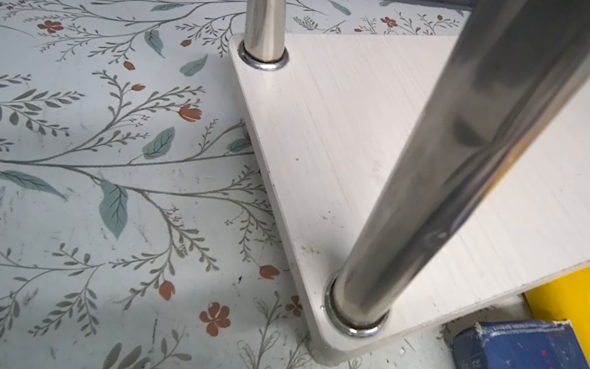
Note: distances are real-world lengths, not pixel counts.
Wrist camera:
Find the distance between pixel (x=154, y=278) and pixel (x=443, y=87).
About 7.7 in
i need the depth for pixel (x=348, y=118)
About 8.9 in
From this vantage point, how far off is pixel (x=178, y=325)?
About 8.2 in
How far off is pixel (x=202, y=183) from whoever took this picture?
About 10.4 in
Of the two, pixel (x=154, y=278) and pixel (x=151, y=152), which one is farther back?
Pixel (x=151, y=152)
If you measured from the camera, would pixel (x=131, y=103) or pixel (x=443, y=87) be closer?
Pixel (x=443, y=87)
